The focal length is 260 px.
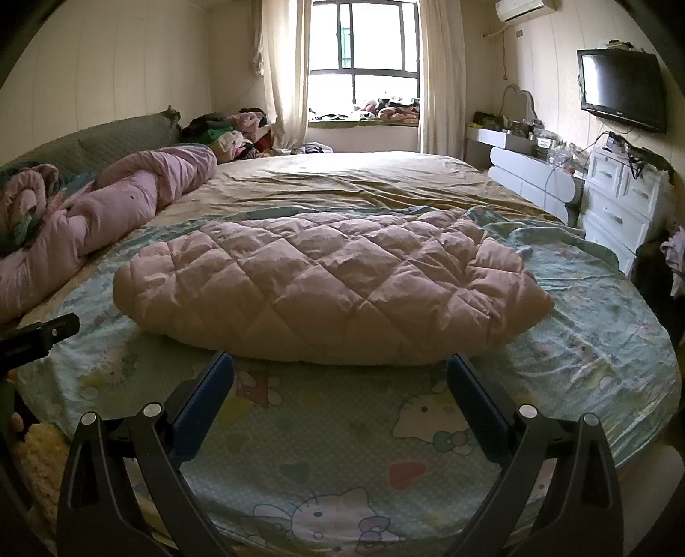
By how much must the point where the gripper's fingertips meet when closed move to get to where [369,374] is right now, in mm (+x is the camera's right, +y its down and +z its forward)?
(31, 65, 146)

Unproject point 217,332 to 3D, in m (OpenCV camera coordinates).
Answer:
(-0.134, 0.055, 0.262)

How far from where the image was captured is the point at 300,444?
21.0 cm

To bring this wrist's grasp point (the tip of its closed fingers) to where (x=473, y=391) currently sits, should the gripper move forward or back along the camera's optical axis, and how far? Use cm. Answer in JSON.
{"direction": "back", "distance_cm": 4.8}

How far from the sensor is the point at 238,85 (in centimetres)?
223.0

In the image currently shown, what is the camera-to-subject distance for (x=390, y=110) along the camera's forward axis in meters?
2.433

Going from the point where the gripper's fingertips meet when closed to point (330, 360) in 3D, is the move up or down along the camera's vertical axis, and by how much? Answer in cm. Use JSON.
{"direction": "down", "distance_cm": 4.4}

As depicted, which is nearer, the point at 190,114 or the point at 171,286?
the point at 171,286

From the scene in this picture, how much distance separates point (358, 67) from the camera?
8.550 ft

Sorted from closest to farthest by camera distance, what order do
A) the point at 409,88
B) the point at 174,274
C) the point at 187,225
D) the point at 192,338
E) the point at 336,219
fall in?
the point at 192,338 < the point at 174,274 < the point at 336,219 < the point at 187,225 < the point at 409,88

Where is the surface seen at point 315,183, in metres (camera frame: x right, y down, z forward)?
(-0.096, -0.380, 0.969)

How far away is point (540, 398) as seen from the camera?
0.711ft

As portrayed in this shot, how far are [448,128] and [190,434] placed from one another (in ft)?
10.206

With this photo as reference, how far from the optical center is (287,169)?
1293mm

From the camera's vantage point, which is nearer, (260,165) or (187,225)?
(187,225)

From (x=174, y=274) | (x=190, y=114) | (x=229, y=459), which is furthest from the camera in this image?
(x=190, y=114)

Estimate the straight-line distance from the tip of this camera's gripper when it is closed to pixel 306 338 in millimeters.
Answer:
129

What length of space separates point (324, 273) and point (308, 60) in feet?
9.525

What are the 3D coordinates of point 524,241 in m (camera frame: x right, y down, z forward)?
(0.444, -0.098, 0.513)

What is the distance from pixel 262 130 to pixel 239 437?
263.3 centimetres

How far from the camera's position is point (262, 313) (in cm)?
25.9

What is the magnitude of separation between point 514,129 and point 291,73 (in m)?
2.295

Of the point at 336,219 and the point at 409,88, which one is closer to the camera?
the point at 336,219

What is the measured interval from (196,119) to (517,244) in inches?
94.62

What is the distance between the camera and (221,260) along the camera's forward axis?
0.300 meters

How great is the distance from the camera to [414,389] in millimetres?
255

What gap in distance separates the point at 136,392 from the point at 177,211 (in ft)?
2.816
